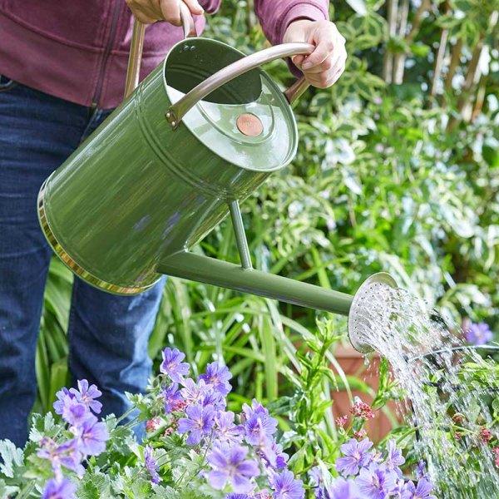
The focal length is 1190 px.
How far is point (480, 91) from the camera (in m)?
3.807
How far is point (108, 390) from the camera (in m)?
2.156
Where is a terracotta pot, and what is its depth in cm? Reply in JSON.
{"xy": [368, 377], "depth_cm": 295.1}
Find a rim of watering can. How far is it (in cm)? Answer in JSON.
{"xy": [266, 80], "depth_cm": 162.9}
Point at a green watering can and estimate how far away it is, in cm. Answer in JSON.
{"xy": [183, 175], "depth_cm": 150.0}
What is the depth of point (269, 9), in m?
1.822
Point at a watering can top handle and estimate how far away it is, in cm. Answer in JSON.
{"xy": [235, 72], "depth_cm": 142.1}
